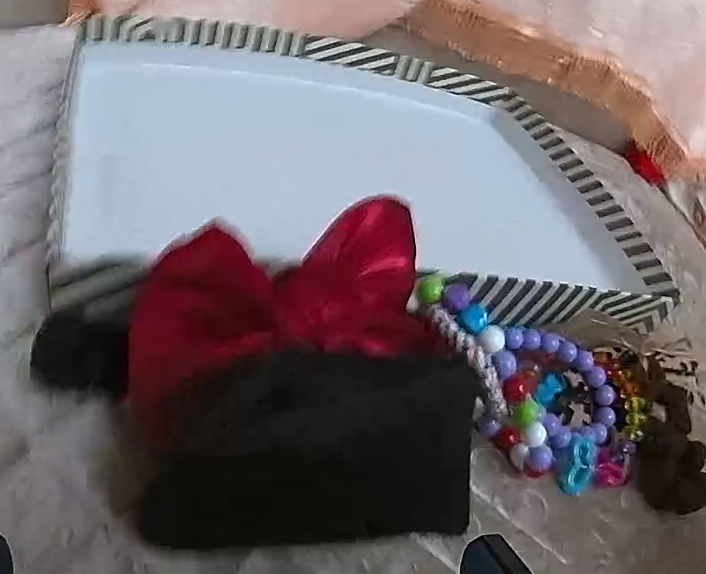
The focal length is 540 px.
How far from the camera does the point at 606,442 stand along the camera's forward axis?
0.217 m

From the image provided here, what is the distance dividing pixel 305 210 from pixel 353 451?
5.89 inches

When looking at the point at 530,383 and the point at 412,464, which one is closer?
the point at 412,464

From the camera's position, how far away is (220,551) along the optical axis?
13.3 cm

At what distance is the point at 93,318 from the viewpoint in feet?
0.514

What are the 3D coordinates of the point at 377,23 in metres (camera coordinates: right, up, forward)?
(0.031, 0.224, 0.423)

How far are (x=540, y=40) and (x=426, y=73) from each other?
16.4 cm

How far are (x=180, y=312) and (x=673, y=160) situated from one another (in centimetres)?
69.5

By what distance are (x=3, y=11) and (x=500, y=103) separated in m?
0.423

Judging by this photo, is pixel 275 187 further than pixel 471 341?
Yes

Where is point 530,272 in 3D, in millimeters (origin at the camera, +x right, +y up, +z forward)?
(100, 11, 295)

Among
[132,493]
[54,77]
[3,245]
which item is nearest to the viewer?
[132,493]

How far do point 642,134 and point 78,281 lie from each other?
651 mm

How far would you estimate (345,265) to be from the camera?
0.166 meters

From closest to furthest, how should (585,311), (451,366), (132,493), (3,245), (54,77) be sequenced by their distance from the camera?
(132,493) < (451,366) < (3,245) < (585,311) < (54,77)

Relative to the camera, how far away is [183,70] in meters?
0.320

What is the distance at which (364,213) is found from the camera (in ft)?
0.543

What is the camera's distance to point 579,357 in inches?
8.90

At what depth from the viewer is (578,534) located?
182 mm

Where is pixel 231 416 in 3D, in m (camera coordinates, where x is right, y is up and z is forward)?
(-0.026, -0.028, 0.112)

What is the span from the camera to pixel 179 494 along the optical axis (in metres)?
0.107

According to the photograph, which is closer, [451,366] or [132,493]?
[132,493]

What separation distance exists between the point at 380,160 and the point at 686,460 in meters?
0.228
